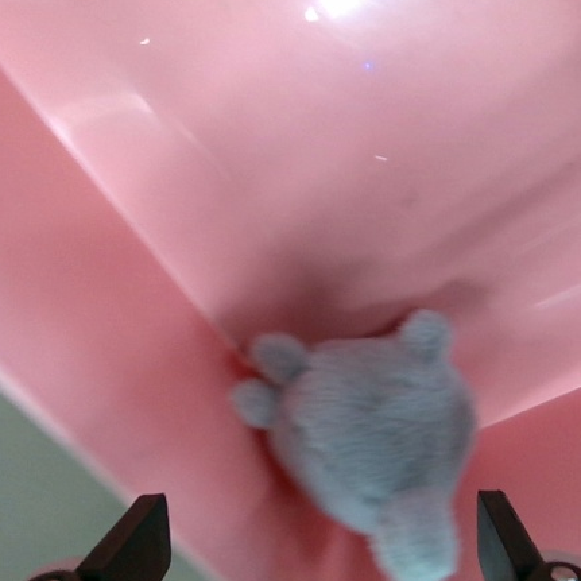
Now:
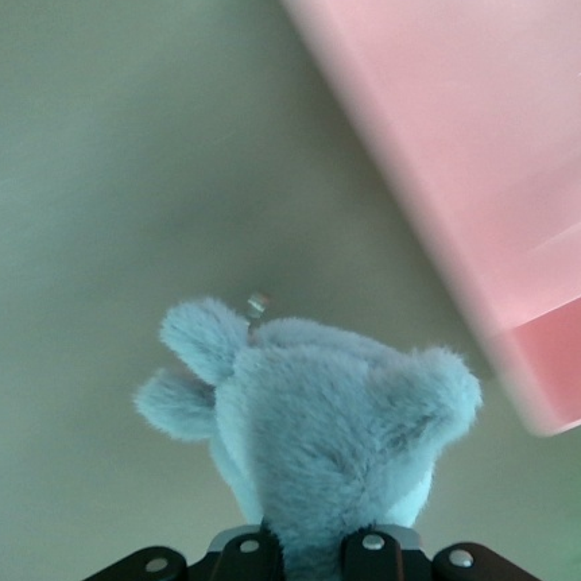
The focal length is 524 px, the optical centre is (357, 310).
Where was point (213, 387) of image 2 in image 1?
moved
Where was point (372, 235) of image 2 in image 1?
hidden
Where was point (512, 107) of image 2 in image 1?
[276, 215]
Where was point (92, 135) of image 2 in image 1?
out of view
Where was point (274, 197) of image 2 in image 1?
out of view
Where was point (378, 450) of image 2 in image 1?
moved
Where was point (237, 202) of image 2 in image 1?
out of view
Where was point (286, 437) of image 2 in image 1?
moved
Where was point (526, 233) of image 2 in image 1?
hidden
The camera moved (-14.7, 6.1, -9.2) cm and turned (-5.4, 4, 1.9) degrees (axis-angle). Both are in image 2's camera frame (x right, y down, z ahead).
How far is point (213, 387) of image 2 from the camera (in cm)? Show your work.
In image 1: it moved, so can't triangulate
Depth ≈ 15.3 cm
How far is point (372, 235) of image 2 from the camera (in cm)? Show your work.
In image 1: hidden, so can't triangulate
Depth ≈ 35.3 cm
